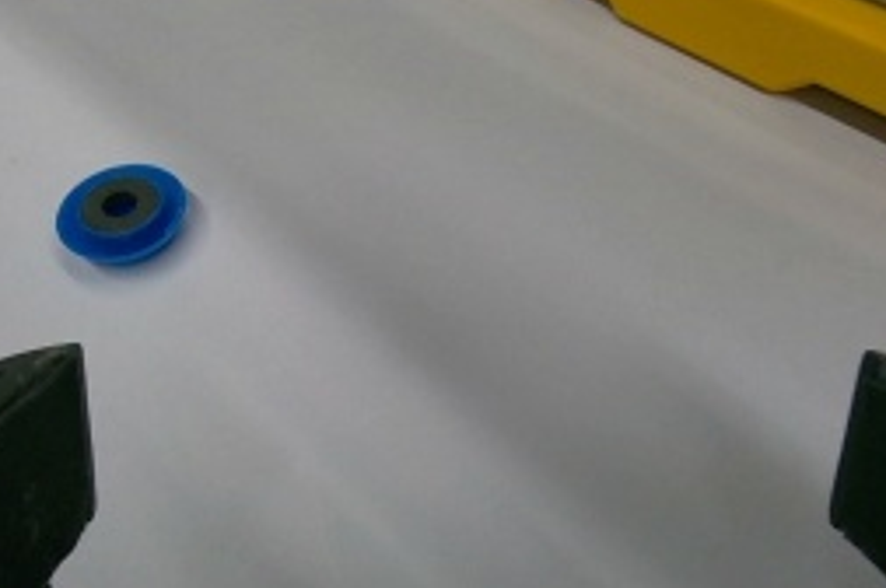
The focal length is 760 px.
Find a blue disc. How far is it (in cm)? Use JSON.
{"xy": [124, 208], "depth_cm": 17.6}
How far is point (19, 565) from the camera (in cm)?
7.3
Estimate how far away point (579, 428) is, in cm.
14.4
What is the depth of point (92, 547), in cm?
13.5
